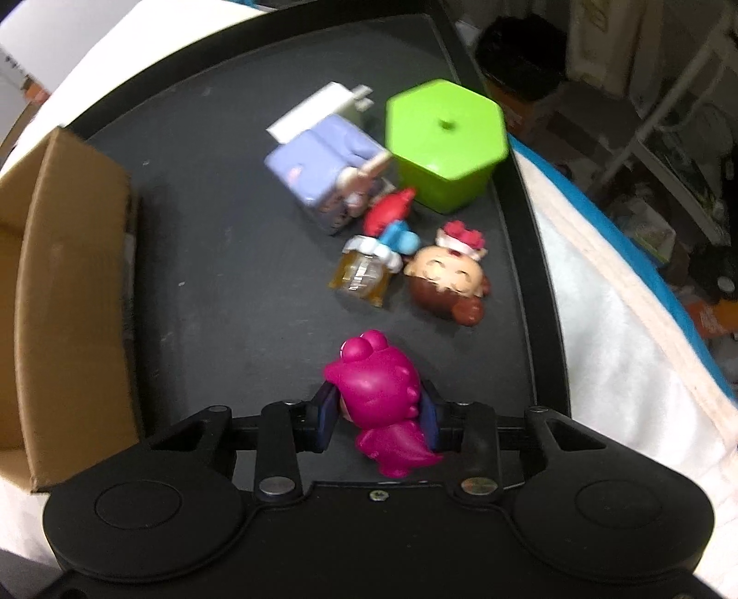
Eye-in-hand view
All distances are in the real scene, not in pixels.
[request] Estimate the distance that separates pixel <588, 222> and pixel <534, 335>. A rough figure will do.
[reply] About 3 inches.
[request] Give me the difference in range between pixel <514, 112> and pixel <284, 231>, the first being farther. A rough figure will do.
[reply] About 12 inches.
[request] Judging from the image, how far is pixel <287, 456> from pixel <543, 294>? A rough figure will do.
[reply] About 5 inches.
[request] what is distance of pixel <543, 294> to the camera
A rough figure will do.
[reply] About 5 inches.
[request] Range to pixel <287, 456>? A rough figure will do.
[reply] About 3 inches.
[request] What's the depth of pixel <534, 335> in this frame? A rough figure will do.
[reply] About 6 inches.
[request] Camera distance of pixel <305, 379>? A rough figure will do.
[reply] About 6 inches.
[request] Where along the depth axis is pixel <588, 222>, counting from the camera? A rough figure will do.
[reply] About 6 inches.
